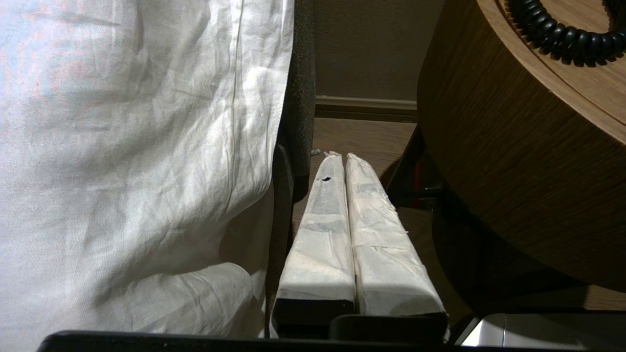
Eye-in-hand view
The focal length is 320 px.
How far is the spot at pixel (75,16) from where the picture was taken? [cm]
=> 13.6 cm
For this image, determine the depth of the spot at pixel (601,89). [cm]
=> 20.0 cm
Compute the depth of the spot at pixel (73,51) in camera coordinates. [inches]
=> 5.3 in
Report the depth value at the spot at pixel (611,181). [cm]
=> 19.6 cm
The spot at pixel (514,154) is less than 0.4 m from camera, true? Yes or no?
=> yes
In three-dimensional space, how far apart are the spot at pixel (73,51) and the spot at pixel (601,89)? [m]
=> 0.290 m
